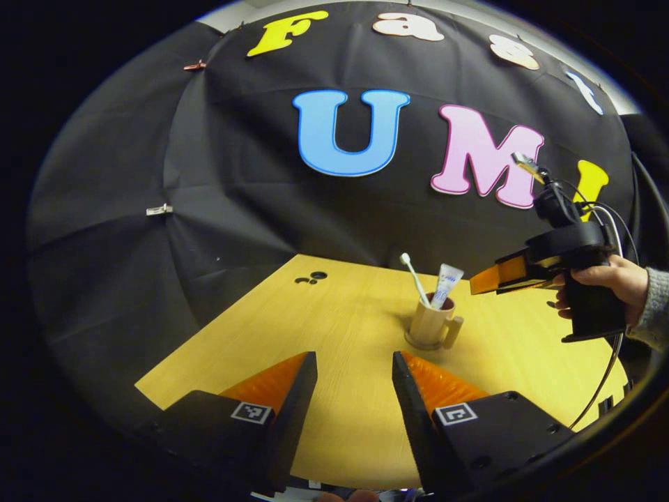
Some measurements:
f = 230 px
How far is the spot at (536, 293) to the spot at (353, 270), in millimetres?
Approx. 752 mm.
If you measured straight from the spot at (256, 144) to the spot at (527, 362) with a ruler, what would you get, in millimetres?
Approx. 1048 mm.
What depth does the camera see the spot at (256, 144) at, in millimetres?
Approx. 635 mm.
Give the depth of the spot at (536, 293) relative to the camera. Use millimetres.
Approx. 595 mm.
Taking the spot at (233, 365) as the closer one, how much farther is the spot at (306, 114), in millimetres?
Approx. 207 mm.
Work out how far the spot at (527, 362) is from the camera's viewpoint. Use millimetres.
Approx. 311 mm.
Tell me how far into the scene the spot at (501, 154) sits, measured from the camera. Use millimetres.
Approx. 455 mm.
